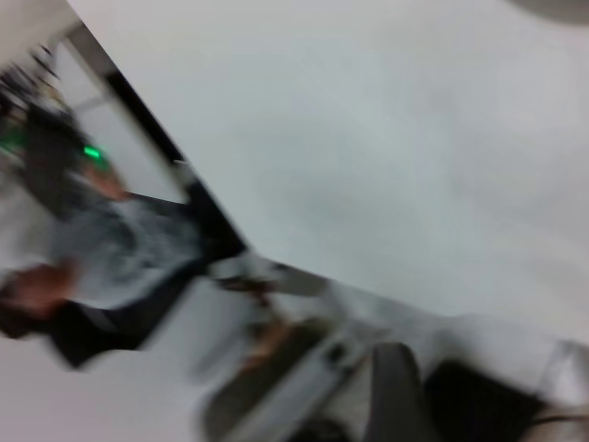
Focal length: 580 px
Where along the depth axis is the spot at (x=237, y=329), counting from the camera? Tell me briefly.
The camera is 2.72 m from the spot at (x=237, y=329).
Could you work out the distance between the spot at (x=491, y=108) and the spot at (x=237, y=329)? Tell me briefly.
Looks like 2.47 m.
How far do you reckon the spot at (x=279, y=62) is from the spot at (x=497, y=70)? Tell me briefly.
It comes to 0.20 m.
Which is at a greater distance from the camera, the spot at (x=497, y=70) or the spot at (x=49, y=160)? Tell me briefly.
Looks like the spot at (x=49, y=160).
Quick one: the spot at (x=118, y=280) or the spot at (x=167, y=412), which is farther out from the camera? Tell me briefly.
The spot at (x=167, y=412).
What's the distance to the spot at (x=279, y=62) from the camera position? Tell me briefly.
About 0.48 m.
